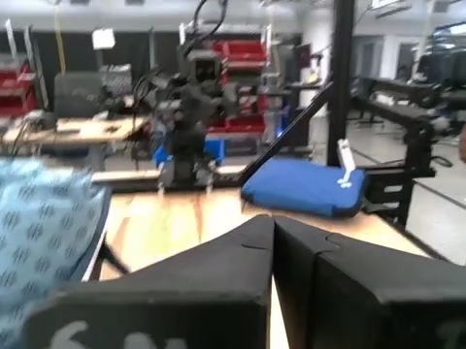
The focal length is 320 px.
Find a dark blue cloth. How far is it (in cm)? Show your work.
Location: (293, 184)
Edge pixels: (249, 178), (361, 195)
Apparent size = sqrt((361 - 249)^2 + (195 - 178)^2) = 113 px
Physical size: about 21.9 cm
Depth = focal length * physical size / apparent size = 320 * 21.9 / 113 = 62.0 cm
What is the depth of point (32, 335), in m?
0.04
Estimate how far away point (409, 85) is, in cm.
75.2
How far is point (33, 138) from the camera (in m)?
1.74
